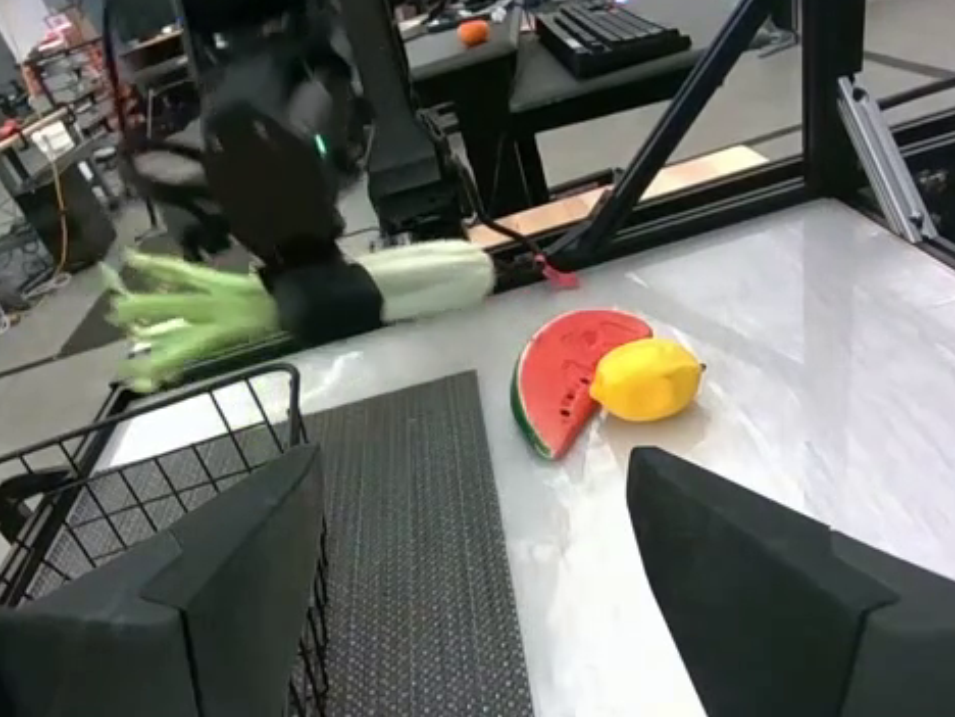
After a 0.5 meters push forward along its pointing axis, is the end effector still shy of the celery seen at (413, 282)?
no

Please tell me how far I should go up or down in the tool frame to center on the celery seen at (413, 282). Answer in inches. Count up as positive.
-1.7

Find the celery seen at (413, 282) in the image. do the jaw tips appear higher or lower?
lower

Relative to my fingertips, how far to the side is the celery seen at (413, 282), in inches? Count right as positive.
-0.6

